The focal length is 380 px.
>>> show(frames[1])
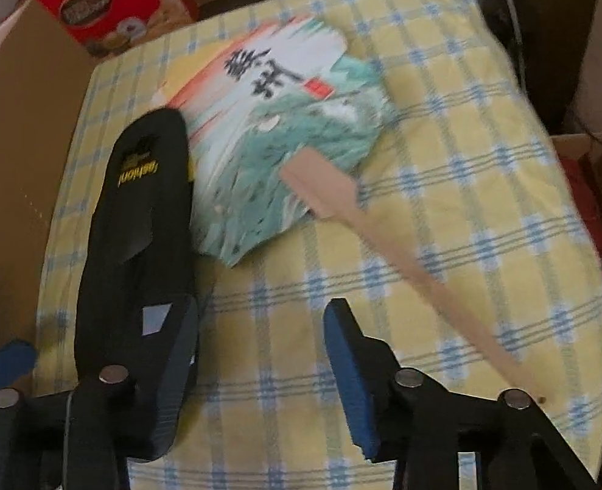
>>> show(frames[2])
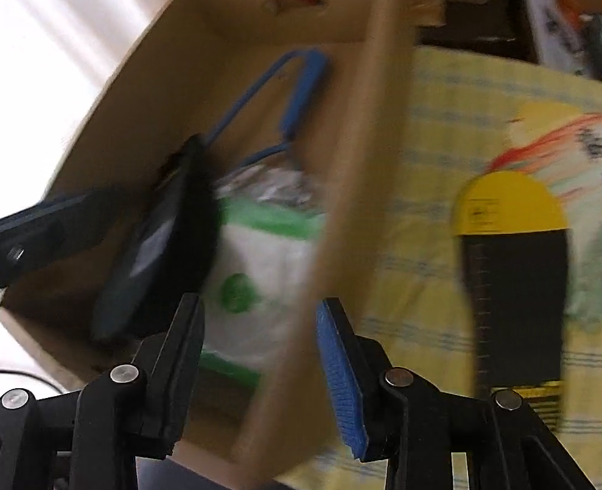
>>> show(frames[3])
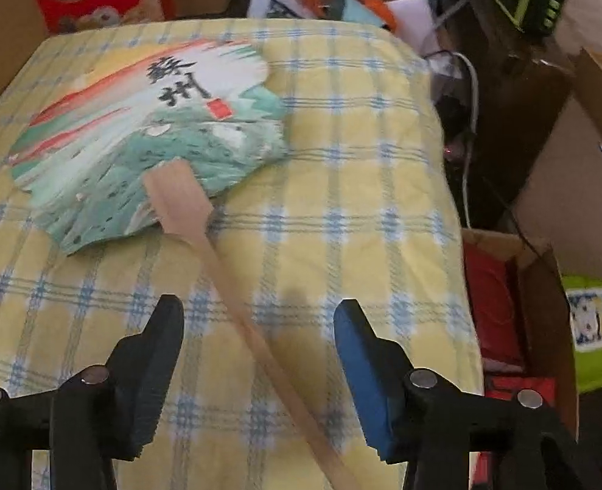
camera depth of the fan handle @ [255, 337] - 6.1 inches.
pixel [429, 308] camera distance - 6.4 inches.
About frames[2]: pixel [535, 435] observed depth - 2.3 inches.
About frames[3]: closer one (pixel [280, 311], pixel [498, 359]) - Pixel [280, 311].
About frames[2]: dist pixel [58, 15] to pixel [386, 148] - 15.3 inches.
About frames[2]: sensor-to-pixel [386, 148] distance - 8.7 inches.
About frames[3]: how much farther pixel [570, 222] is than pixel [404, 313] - 10.6 inches.
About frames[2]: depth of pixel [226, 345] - 9.9 inches.
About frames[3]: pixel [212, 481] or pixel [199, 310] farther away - Pixel [199, 310].
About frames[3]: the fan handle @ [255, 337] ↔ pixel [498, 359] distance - 14.4 inches.
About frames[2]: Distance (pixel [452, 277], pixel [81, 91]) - 19.1 inches.
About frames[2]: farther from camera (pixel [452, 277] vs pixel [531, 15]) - Pixel [531, 15].
